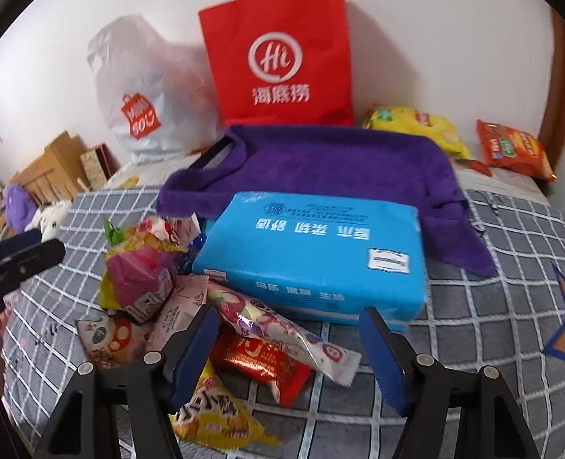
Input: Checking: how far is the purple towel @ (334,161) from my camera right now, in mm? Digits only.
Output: 336
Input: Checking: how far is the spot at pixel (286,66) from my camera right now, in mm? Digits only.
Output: 319
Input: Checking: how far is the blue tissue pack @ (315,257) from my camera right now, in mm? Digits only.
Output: 152
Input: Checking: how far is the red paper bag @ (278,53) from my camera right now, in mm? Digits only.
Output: 305
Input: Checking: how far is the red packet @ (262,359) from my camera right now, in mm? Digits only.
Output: 139
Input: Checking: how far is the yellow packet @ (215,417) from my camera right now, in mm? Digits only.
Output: 93
